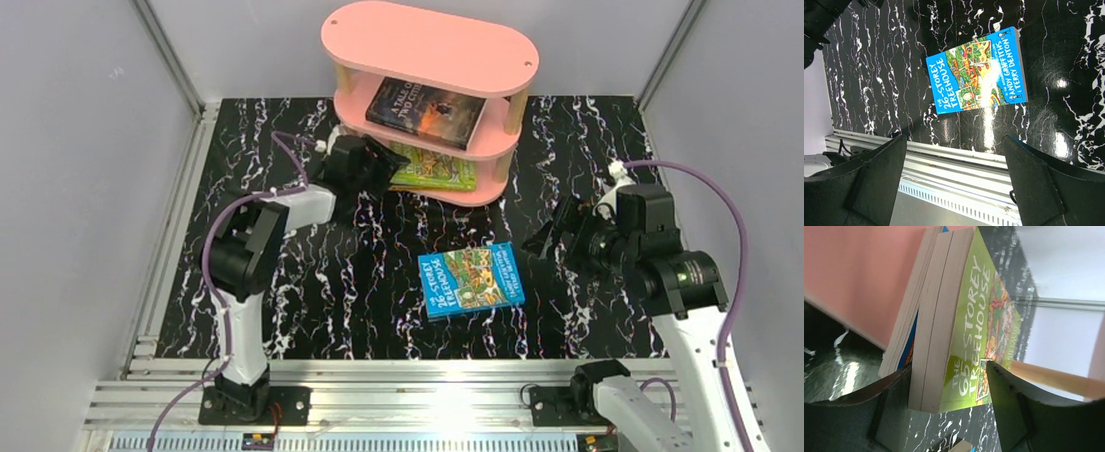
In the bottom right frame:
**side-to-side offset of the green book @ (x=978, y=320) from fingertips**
Best guess: 21 mm to the right.

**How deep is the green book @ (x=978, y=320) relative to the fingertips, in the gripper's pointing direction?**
I'd say 27 mm.

